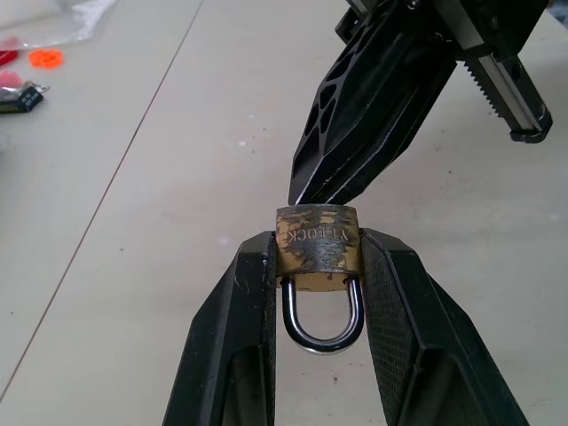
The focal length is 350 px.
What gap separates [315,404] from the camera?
0.14m

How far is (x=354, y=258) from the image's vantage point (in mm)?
92

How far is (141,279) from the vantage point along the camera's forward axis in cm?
20.0

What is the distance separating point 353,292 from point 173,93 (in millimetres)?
293

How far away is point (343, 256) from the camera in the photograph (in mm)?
90

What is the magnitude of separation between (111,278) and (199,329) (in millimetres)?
163

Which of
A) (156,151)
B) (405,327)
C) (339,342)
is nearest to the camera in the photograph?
(405,327)

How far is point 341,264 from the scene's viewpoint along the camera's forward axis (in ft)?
0.29

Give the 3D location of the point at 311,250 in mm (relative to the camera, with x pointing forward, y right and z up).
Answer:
(89, 7, -9)

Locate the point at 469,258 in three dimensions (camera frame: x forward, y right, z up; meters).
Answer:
(0.180, 0.096, -0.023)

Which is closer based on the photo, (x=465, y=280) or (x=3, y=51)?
(x=465, y=280)

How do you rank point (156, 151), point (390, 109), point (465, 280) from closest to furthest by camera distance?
1. point (390, 109)
2. point (465, 280)
3. point (156, 151)

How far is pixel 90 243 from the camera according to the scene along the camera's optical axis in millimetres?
222

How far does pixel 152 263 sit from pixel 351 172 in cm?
14.8

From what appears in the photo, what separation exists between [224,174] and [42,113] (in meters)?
0.22

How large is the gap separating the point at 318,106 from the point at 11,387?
7.76 inches

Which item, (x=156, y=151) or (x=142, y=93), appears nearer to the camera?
(x=156, y=151)

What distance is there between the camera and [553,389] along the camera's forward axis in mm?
137

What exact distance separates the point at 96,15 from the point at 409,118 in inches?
20.96

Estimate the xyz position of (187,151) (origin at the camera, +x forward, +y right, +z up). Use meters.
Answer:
(0.267, -0.074, 0.048)

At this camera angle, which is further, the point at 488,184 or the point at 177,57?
the point at 177,57

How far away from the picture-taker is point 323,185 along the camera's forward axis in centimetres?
10.3

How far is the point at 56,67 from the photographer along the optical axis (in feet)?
1.28
